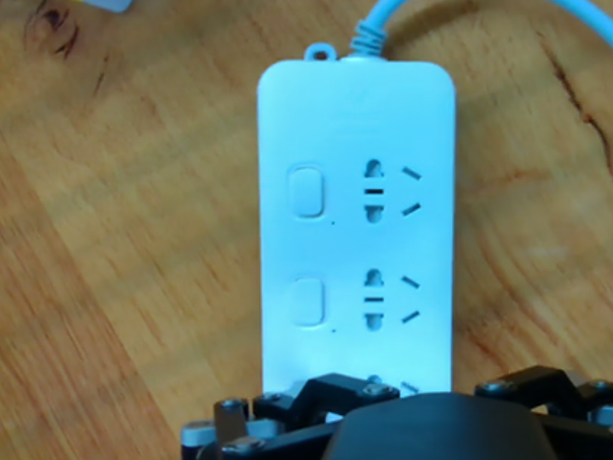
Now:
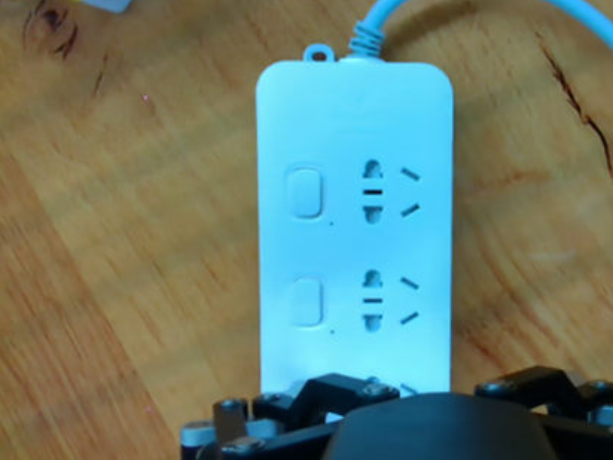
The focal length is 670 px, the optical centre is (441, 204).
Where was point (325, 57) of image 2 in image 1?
[326, 56]
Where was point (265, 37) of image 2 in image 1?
[267, 37]
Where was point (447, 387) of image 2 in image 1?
[448, 387]
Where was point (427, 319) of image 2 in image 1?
[428, 317]
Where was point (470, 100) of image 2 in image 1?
[471, 99]
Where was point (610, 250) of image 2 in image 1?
[610, 248]
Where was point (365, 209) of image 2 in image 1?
[366, 208]
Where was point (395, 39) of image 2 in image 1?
[397, 38]
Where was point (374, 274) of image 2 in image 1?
[375, 273]
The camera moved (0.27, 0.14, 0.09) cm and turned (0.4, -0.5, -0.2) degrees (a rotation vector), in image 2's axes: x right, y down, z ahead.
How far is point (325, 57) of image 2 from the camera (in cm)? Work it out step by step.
Same point in image 1: (326, 56)
Lens distortion: small
With the camera's turn undone = (326, 56) rotated by (-0.4, 0.5, 0.2) degrees = (333, 61)
Disparity in x = 333 - 325 = 8 px, too small to triangulate
Depth: about 27.6 cm
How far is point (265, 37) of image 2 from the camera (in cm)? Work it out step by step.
Same point in image 1: (267, 37)
Lens distortion: small
With the camera's turn undone = (267, 37) rotated by (-0.4, 0.5, 0.2) degrees = (274, 42)
Disparity in x = 274 - 265 = 9 px, too small to triangulate
Depth: about 27.7 cm
